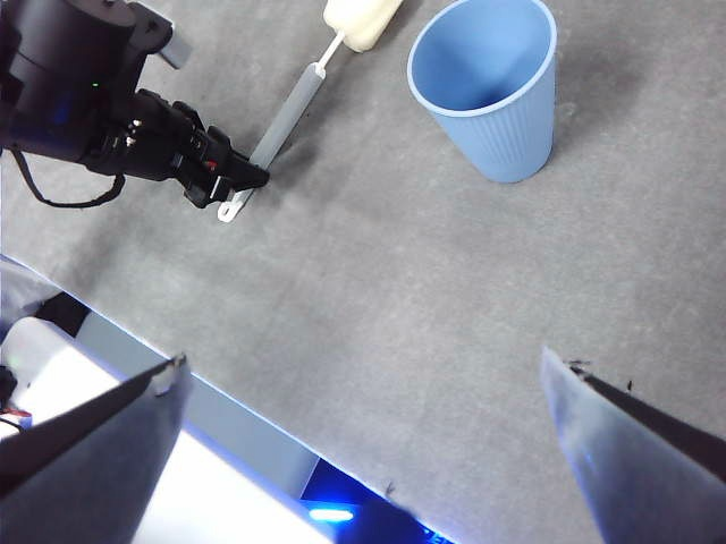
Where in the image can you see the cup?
(488, 95)

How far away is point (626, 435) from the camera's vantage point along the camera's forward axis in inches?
3.93

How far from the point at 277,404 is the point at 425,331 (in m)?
0.129

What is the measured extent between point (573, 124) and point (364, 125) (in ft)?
0.557

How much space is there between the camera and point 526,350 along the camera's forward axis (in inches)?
12.99

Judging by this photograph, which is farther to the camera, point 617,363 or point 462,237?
point 462,237

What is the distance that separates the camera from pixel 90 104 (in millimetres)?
318

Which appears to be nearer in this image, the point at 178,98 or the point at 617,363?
the point at 617,363

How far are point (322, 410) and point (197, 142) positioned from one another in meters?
0.223

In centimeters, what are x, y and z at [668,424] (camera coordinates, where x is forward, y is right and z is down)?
(9.7, 5.6, 2.9)

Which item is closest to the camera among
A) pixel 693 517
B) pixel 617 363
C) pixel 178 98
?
pixel 693 517

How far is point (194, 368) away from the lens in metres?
0.435

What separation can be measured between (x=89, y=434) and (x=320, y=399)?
0.978 ft

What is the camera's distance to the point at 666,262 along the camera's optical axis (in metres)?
0.312

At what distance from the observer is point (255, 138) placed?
1.614ft

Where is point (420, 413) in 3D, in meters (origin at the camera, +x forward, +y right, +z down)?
(0.345, 0.033, 0.097)

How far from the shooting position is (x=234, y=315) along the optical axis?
0.436 m

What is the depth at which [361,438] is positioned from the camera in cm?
35.7
